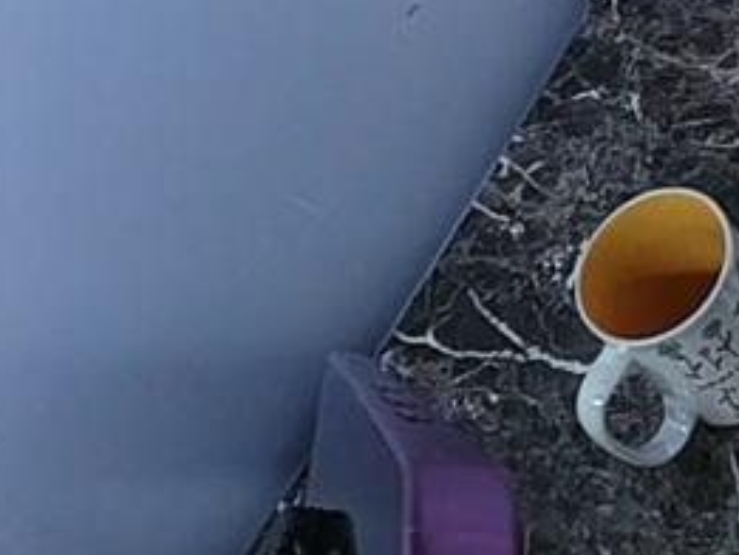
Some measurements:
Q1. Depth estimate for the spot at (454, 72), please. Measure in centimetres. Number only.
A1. 78.5

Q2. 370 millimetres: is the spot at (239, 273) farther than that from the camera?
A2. yes

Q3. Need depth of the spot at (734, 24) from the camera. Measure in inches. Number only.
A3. 26.1

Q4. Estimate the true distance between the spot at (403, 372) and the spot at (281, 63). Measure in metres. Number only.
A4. 0.245

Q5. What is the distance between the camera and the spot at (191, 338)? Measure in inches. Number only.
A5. 28.2

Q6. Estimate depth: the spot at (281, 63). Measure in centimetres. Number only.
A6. 70.0

